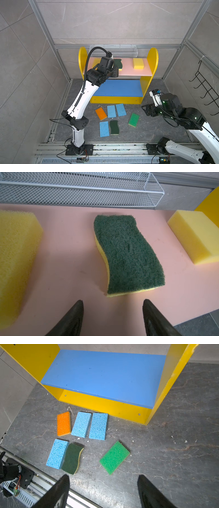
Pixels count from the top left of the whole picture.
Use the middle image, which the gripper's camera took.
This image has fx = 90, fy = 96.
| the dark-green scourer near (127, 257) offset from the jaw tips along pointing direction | 0.039 m. |
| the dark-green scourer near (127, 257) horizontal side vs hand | Right. |
